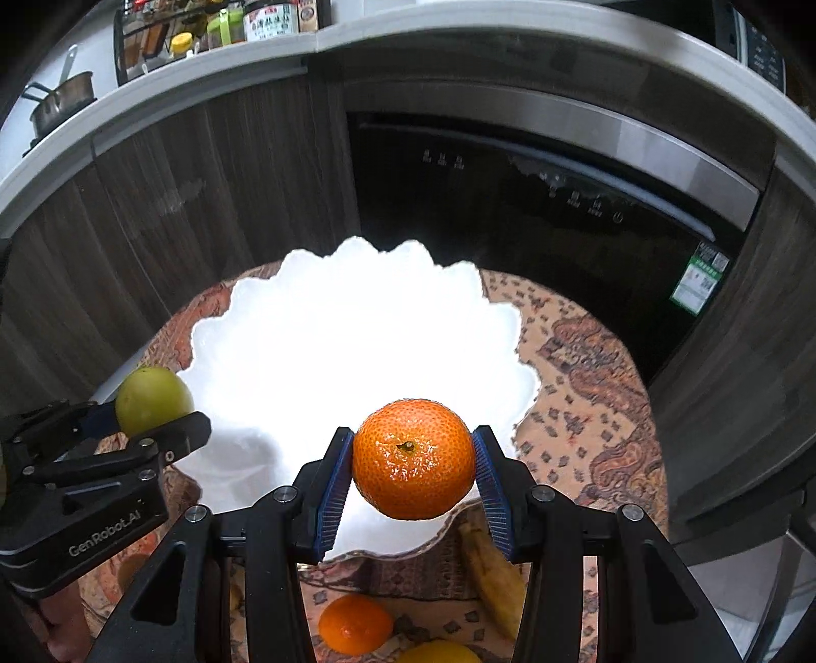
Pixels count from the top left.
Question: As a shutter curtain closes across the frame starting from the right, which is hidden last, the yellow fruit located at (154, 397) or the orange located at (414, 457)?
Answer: The yellow fruit

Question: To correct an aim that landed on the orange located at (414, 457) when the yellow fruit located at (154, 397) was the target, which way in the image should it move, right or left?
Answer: Left

